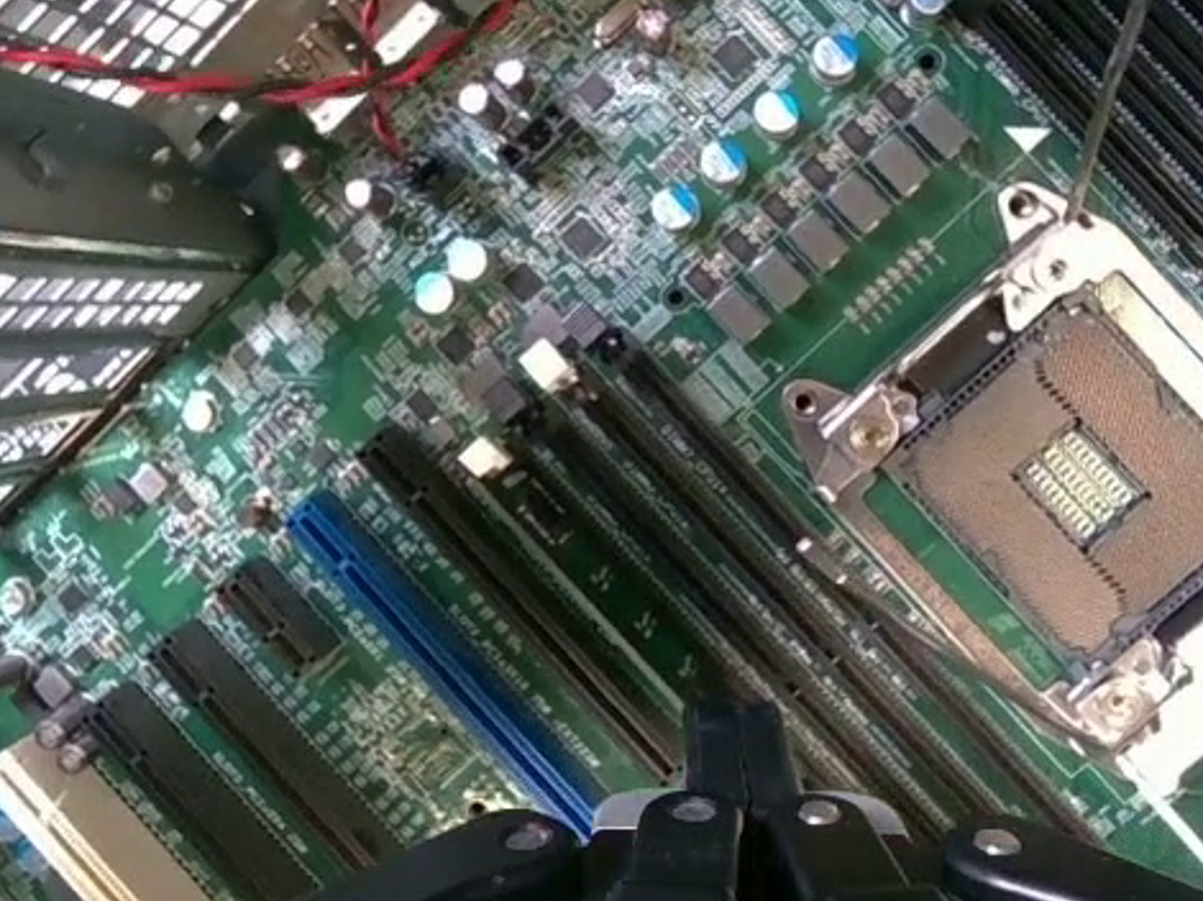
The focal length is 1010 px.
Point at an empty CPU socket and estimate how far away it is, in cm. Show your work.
Location: (1091, 495)
Edge pixels: (981, 373), (1189, 596)
Apparent size = √((1189 - 981)² + (596 - 373)²) = 305 px
Actual size ≈ 5.9 cm
Distance = focal length × actual size / apparent size = 1010 × 5.9 / 305 = 19.5 cm
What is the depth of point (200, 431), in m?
0.21
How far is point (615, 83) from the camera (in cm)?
20.1
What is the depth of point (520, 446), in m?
0.20
